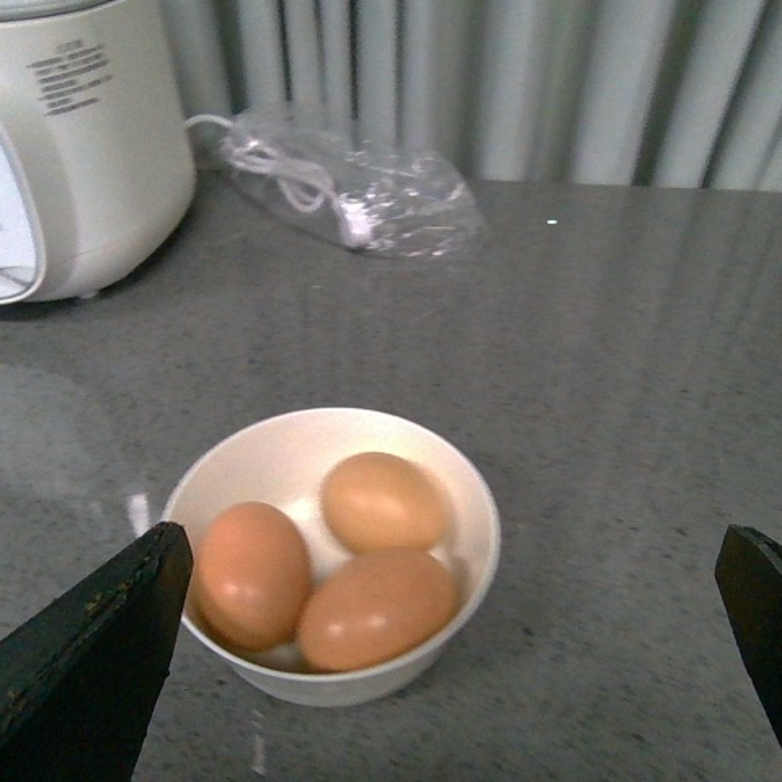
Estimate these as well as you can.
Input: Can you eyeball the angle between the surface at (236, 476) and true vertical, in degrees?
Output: 25
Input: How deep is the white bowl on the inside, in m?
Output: 0.036
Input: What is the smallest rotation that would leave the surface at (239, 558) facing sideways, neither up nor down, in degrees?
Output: 82
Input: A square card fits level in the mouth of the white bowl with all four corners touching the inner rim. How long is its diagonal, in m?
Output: 0.110
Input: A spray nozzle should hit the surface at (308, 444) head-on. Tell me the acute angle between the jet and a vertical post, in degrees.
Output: 69
